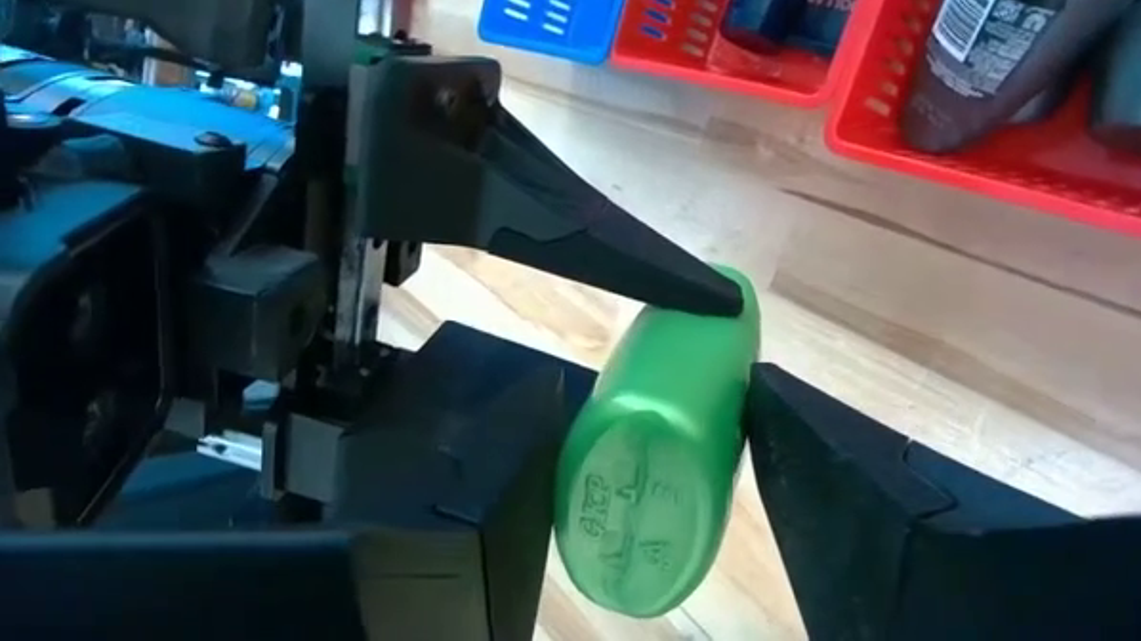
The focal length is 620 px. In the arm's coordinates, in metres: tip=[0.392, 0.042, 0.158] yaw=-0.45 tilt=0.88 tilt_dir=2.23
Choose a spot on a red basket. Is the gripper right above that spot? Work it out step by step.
Red basket: pixel (1040, 166)
Where the gripper would land: (667, 402)
Error right in the image ≈ 0.020 m
Error up in the image ≈ 0.063 m
Image right, in the arm's axes = (cos(yaw), sin(yaw)) = (cos(-0.45), sin(-0.45)) = (0.900, -0.435)
Image up, in the arm's axes = (-sin(yaw), cos(yaw)) = (0.435, 0.900)
Move = error right × image right + error up × image up = 0.020 × (0.900, -0.435) + 0.063 × (0.435, 0.900) = (0.045, 0.048) m
Target = tip + move = (0.392, 0.042) + (0.045, 0.048) = (0.437, 0.090) m
Length of the move = √(0.045² + 0.048²) = 0.066 m
Lined up (within 0.02 m)? 0.066 ≥ 0.02, so no
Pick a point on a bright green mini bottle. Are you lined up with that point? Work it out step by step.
Bright green mini bottle: pixel (651, 453)
Where the gripper would land: (667, 402)
Error right in the image ≈ 0.012 m, after correcting for the viewing angle (in raw pixels, the point is left of the landing spot)
Error up in the image ≈ -0.003 m
Image right, in the arm's axes = (cos(yaw), sin(yaw)) = (cos(-0.45), sin(-0.45)) = (0.900, -0.435)
Image up, in the arm's axes = (-sin(yaw), cos(yaw)) = (0.435, 0.900)
Move = error right × image right + error up × image up = 0.012 × (0.900, -0.435) + (-0.003) × (0.435, 0.900) = (0.009, -0.008) m
Target = tip + move = (0.392, 0.042) + (0.009, -0.008) = (0.401, 0.034) m
Length of the move = √(0.009² + (-0.008)²) = 0.012 m
Lined up (within 0.02 m)? 0.012 < 0.02, so yes
